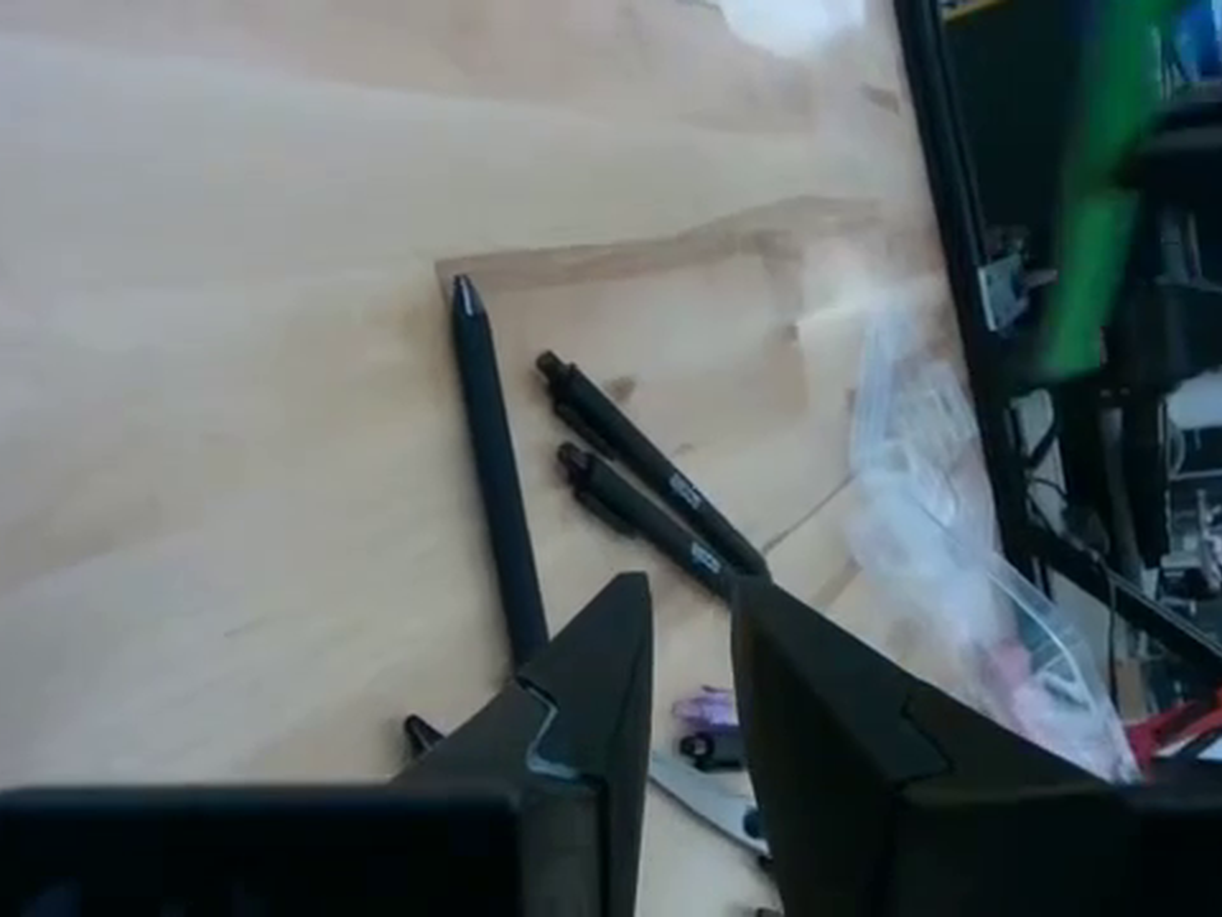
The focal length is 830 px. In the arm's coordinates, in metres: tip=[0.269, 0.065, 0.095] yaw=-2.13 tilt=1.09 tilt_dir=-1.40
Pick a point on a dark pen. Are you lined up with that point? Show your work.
Dark pen: at (472, 329)
Where the gripper would land if lowered straight down: (263, 643)
Offset right in the image: about 0.043 m
Offset up in the image: about 0.082 m
Image right, in the arm's axes = (cos(yaw), sin(yaw)) = (cos(-2.13), sin(-2.13)) = (-0.531, -0.848)
Image up, in the arm's axes = (-sin(yaw), cos(yaw)) = (0.848, -0.531)
Move = offset right * image right + offset up * image up = 0.043 * (-0.531, -0.848) + 0.082 * (0.848, -0.531) = (0.047, -0.080) m
Goal = tip + move = (0.269, 0.065) + (0.047, -0.080) = (0.316, -0.015) m
Length of the move = sqrt(0.047^2 + (-0.080)^2) = 0.093 m
Lined up (within 0.02 m)? 0.093 >= 0.02, so no
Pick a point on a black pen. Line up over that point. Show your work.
Black pen: at (586, 408)
Where the gripper would land if lowered straight down: (263, 643)
Offset right in the image: about 0.090 m
Offset up in the image: about 0.075 m
Image right, in the arm's axes = (cos(yaw), sin(yaw)) = (cos(-2.13), sin(-2.13)) = (-0.531, -0.848)
Image up, in the arm's axes = (-sin(yaw), cos(yaw)) = (0.848, -0.531)
Move = offset right * image right + offset up * image up = 0.090 * (-0.531, -0.848) + 0.075 * (0.848, -0.531) = (0.016, -0.116) m
Goal = tip + move = (0.269, 0.065) + (0.016, -0.116) = (0.285, -0.051) m
Length of the move = sqrt(0.016^2 + (-0.116)^2) = 0.117 m
Already lined up (within 0.02 m)? 0.117 >= 0.02, so no
